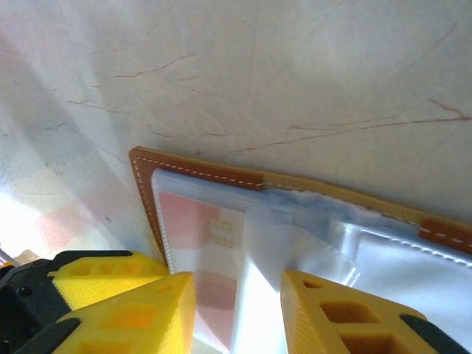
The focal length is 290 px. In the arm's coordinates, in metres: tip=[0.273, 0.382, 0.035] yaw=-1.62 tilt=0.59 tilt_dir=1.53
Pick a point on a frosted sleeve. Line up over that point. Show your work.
Frosted sleeve: pixel (200, 236)
Going straight down, the gripper lands at: (251, 270)
Error right in the image: about -0.021 m
Error up in the image: about 0.006 m
Image right, in the arm's axes = (cos(yaw), sin(yaw)) = (cos(-1.62), sin(-1.62)) = (-0.049, -0.999)
Image up, in the arm's axes = (-sin(yaw), cos(yaw)) = (0.999, -0.049)
Move = error right * image right + error up * image up = -0.021 * (-0.049, -0.999) + 0.006 * (0.999, -0.049) = (0.007, 0.021) m
New position = tip + move = (0.273, 0.382) + (0.007, 0.021) = (0.280, 0.403) m
Distance to move = sqrt(0.007^2 + 0.021^2) = 0.022 m
Lined up already (within 0.02 m)? 0.022 >= 0.02, so no
